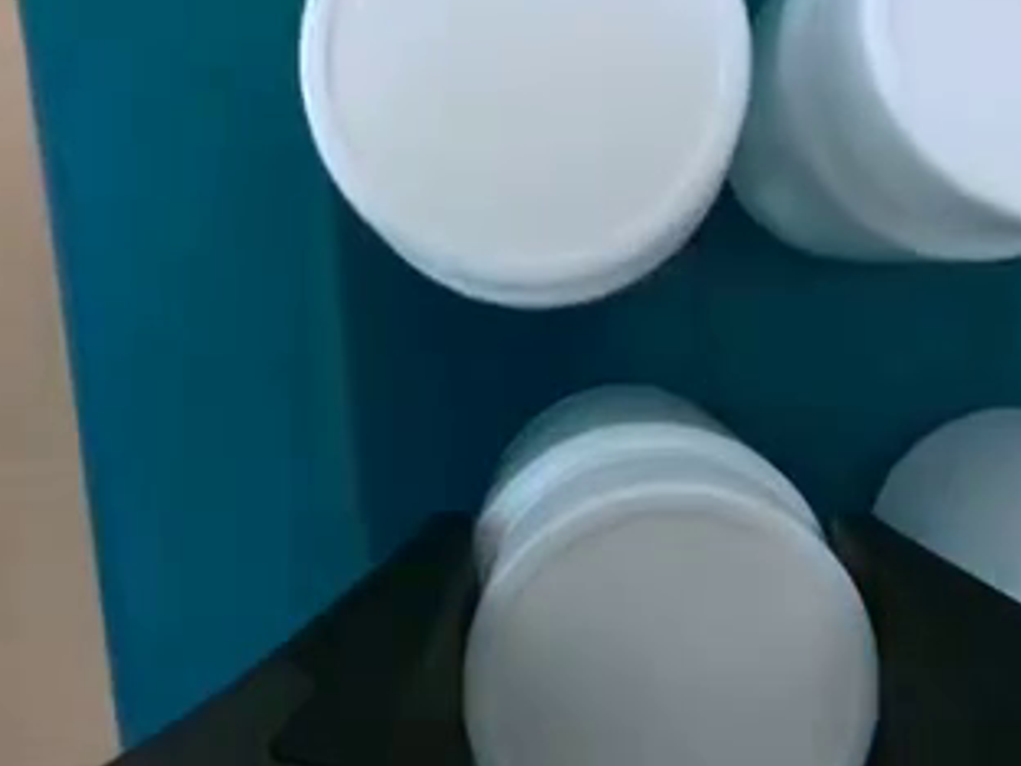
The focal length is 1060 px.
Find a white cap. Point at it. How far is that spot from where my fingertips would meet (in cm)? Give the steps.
Where the fingertips would meet: at (656, 562), depth ≈ 11.0 cm
White cap: at (525, 11), depth ≈ 8.1 cm
Forward = object depth - fingertip depth = 8.1 - 11.0 = -2.9 cm
Right of the fingertips ≈ -1.3 cm
Down from the fingertips ≈ -4.7 cm
Total distance = √(forward² + right² + down²) = √((-2.9)² + (-1.3)² + (-4.7)²) = 5.7 cm
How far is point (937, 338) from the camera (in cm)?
15.7
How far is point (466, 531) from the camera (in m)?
0.101
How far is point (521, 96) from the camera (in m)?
0.082
